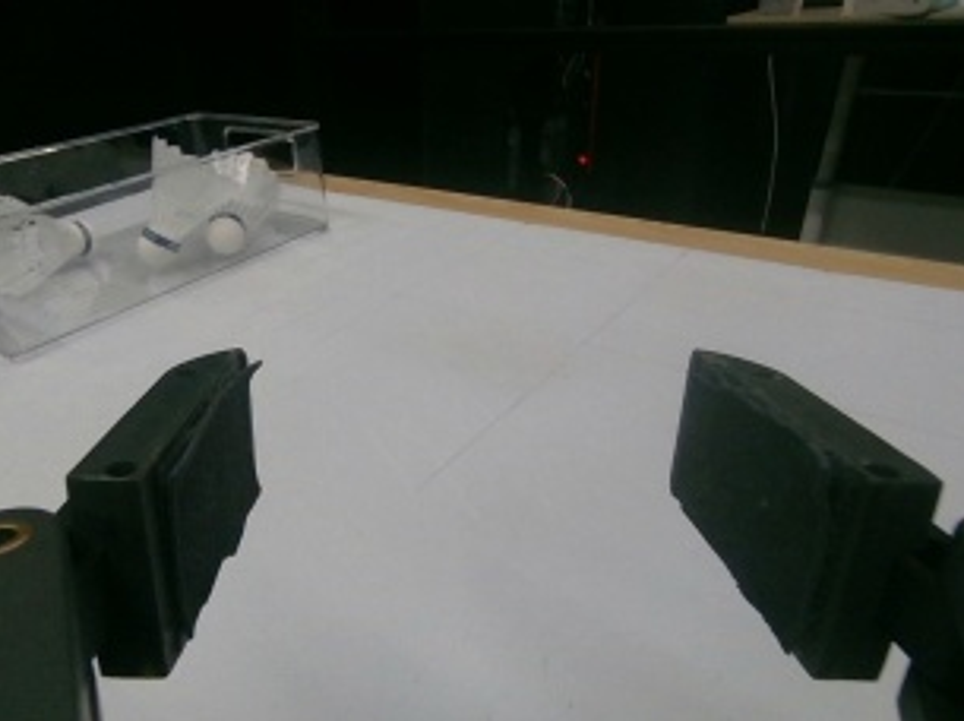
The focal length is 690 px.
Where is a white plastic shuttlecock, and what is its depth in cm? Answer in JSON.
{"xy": [26, 245], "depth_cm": 35.4}
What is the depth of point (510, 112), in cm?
172.3
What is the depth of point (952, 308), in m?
0.34
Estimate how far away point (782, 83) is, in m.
1.44
